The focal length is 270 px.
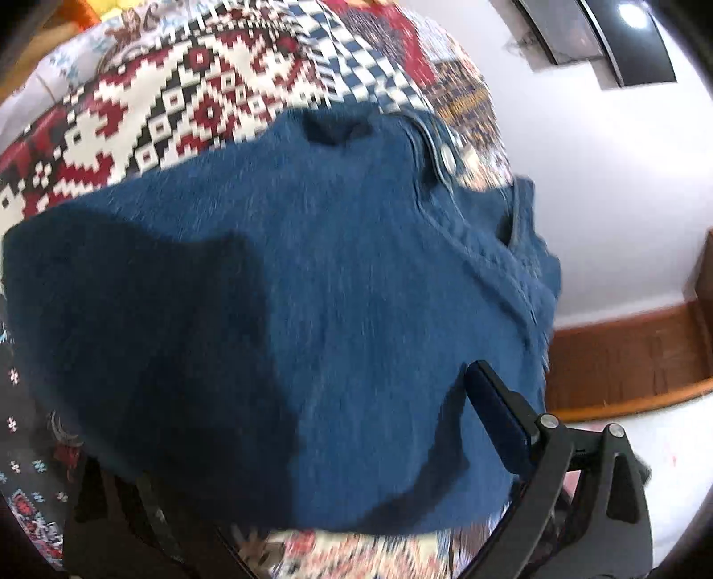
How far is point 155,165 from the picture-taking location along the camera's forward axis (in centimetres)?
8.9

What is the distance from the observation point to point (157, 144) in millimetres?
85

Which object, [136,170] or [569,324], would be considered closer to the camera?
[136,170]

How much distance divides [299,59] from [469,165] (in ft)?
0.63

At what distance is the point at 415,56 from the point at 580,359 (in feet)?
7.17

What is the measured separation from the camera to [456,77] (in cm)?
35.2

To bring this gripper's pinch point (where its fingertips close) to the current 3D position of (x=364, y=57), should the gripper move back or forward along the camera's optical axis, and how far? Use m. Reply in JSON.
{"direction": "forward", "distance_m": 0.033}

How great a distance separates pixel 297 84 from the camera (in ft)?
0.44

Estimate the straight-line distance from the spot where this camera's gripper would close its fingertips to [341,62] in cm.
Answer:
19.9

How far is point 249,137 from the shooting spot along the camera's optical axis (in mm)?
128

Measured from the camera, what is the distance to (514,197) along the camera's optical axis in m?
0.22

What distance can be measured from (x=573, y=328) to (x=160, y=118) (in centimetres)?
250.0

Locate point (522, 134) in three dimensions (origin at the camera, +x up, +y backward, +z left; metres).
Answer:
(0.751, -1.013, -0.807)

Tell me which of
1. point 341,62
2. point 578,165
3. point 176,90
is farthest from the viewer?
point 578,165

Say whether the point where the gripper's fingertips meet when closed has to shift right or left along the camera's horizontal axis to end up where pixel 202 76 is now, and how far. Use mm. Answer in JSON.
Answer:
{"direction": "left", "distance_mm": 75}

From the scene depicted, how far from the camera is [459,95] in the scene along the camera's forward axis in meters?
0.35

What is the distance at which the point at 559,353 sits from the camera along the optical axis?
5.471 feet

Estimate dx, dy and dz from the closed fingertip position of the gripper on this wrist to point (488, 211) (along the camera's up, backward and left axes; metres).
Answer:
(0.099, -0.079, -0.112)

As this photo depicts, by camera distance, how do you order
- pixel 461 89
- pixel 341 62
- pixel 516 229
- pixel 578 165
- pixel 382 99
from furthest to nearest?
1. pixel 578 165
2. pixel 461 89
3. pixel 516 229
4. pixel 382 99
5. pixel 341 62

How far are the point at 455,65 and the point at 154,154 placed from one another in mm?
515

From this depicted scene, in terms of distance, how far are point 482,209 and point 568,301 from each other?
7.028ft

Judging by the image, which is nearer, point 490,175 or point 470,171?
point 470,171

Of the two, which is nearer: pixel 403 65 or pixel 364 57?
pixel 364 57

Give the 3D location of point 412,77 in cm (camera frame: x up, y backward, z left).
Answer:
(29.0, -29.3, -7.5)

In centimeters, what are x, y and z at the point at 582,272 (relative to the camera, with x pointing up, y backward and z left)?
(10.2, -143.4, -155.9)

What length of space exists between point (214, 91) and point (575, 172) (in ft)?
5.25

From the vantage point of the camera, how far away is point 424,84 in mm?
308
